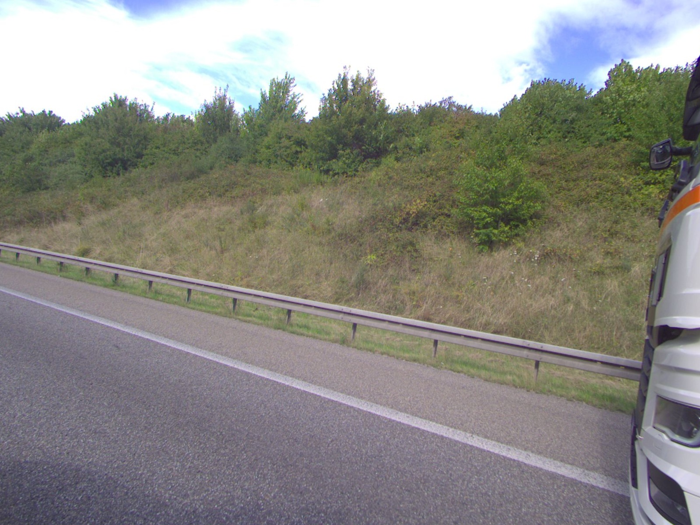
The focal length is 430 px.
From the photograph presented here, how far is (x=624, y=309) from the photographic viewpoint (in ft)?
36.3

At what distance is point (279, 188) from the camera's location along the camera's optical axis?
26.1 m

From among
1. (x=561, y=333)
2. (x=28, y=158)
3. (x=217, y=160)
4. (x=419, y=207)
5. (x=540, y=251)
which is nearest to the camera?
(x=561, y=333)

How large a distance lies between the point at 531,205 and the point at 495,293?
3.90 meters

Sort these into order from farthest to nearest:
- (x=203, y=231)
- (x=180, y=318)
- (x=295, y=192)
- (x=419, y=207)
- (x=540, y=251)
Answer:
1. (x=295, y=192)
2. (x=203, y=231)
3. (x=419, y=207)
4. (x=540, y=251)
5. (x=180, y=318)

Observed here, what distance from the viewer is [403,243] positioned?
15.7 meters

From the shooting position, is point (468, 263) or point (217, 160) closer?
point (468, 263)

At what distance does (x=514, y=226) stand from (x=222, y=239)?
1278 cm

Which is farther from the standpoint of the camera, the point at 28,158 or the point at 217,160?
the point at 28,158

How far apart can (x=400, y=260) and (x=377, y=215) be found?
3714mm

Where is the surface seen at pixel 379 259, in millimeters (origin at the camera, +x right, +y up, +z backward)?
(1101, 104, -15831)

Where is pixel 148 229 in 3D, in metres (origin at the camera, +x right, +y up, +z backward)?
(-11.01, 1.72, -24.46)

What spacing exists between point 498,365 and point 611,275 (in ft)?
18.9

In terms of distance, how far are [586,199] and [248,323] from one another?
13.6 metres

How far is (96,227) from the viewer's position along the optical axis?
2672cm

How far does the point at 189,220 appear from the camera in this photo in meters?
24.9

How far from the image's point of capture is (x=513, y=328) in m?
11.1

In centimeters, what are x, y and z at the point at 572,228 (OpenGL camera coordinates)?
(803, 119, -1522)

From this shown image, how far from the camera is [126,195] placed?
31.9m

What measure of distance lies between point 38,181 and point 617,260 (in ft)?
139

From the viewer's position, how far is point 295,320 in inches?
513

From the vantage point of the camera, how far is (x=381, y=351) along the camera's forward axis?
8931 mm

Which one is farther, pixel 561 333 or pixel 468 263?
pixel 468 263
